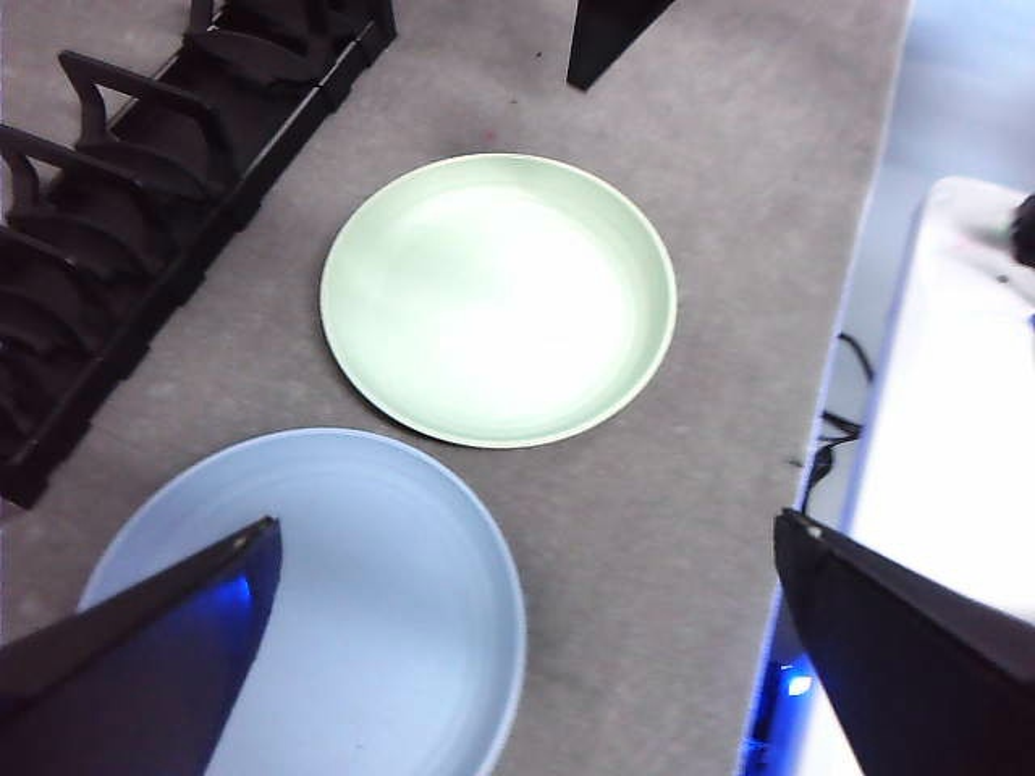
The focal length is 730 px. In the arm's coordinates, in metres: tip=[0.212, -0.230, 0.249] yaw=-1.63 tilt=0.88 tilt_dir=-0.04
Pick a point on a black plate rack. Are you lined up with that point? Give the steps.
Black plate rack: pixel (109, 246)
Where the gripper would land, going straight down: (544, 705)
Gap right in the picture ~ -0.246 m
Gap up in the picture ~ 0.238 m
Picture right, in the arm's axes = (cos(yaw), sin(yaw)) = (cos(-1.63), sin(-1.63)) = (-0.059, -0.998)
Picture up, in the arm's axes = (-sin(yaw), cos(yaw)) = (0.998, -0.059)
Move = gap right * picture right + gap up * picture up = -0.246 * (-0.059, -0.998) + 0.238 * (0.998, -0.059) = (0.252, 0.231) m
Goal = tip + move = (0.212, -0.230) + (0.252, 0.231) = (0.464, 0.001) m
Distance to move = sqrt(0.252**2 + 0.231**2) = 0.342 m
Lined up (within 0.02 m)? 0.342 >= 0.02, so no
